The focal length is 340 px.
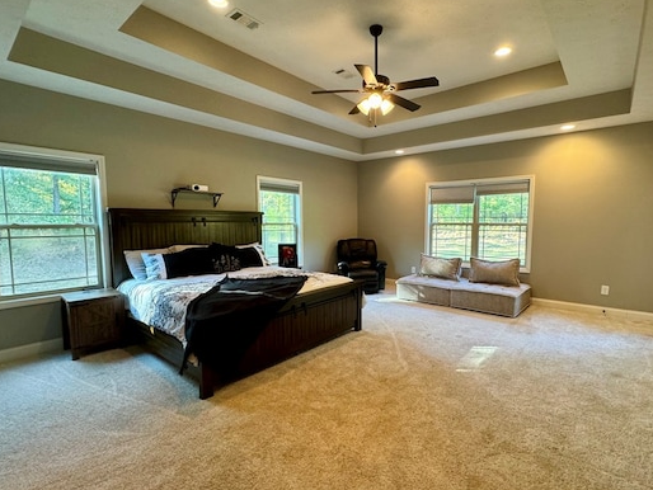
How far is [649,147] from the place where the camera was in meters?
4.04

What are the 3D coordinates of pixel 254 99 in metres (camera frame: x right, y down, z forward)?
(-0.93, -1.94, 4.62)

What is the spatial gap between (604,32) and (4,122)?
18.2ft

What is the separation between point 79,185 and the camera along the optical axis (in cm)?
410

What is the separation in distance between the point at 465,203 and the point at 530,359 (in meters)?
3.31

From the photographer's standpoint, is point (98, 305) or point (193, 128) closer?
point (98, 305)

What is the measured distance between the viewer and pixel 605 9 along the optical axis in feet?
7.70

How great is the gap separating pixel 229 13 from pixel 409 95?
2.85m

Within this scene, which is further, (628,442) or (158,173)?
(158,173)

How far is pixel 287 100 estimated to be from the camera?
4.57 metres

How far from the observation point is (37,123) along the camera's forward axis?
374 cm

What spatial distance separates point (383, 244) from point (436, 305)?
2.10 metres

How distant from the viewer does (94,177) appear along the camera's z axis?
13.6 feet

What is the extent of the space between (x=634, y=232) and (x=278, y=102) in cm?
518

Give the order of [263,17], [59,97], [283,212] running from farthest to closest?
[283,212], [59,97], [263,17]

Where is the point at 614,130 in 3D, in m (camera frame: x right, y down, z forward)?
(4.00, -1.59, 4.30)

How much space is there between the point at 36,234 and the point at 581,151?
6.94 meters

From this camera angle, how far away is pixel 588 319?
14.2 feet

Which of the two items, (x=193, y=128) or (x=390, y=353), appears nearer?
(x=390, y=353)

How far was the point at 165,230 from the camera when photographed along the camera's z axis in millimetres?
4593

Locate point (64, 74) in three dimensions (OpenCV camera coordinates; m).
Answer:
(-2.40, -1.58, 3.37)

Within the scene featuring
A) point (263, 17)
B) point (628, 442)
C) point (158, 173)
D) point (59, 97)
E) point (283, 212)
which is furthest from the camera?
point (283, 212)

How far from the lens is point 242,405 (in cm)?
262
